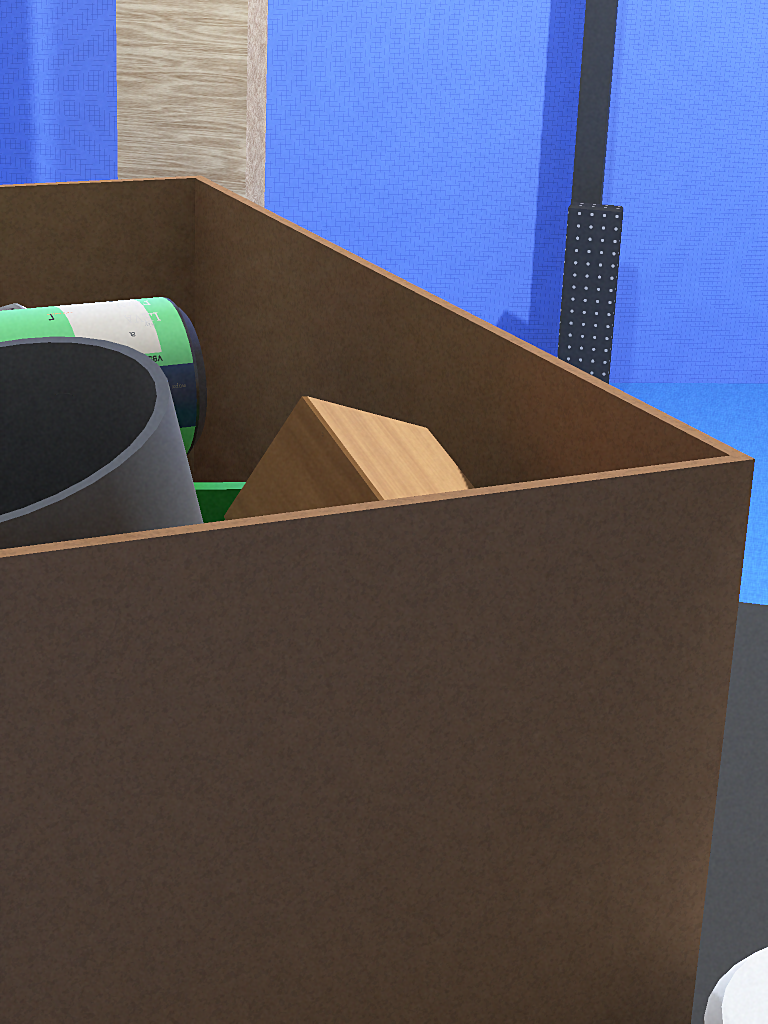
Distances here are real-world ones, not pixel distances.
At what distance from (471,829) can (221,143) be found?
2.432m

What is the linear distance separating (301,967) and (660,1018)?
11.5 centimetres

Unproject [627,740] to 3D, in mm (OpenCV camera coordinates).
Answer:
(60, 57, 466)

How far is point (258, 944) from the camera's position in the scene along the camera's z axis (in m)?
0.437

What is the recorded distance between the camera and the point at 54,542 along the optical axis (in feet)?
1.313

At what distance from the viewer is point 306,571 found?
40.9cm

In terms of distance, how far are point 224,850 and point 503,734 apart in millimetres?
73

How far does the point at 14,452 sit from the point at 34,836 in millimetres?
119

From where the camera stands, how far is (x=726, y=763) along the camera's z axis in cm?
67.2

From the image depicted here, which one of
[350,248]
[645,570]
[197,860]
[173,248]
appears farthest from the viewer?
[350,248]

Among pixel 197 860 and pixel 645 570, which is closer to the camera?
pixel 197 860

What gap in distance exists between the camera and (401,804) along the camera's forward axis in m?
0.441

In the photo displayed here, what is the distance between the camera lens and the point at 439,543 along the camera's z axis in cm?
42.1

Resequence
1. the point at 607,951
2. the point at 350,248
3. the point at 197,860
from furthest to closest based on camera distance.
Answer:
1. the point at 350,248
2. the point at 607,951
3. the point at 197,860

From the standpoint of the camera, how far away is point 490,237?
339.0 centimetres

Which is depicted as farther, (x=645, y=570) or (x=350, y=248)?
(x=350, y=248)

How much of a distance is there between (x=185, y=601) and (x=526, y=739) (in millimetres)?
100

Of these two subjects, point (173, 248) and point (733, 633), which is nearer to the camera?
point (733, 633)

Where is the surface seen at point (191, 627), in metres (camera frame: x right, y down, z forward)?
(-0.041, 0.025, 0.401)

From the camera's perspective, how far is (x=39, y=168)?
3255 mm

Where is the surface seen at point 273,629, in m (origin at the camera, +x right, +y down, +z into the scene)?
(-0.024, 0.026, 0.410)

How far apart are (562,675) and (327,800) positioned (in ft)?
0.212

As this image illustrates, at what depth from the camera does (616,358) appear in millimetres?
3499
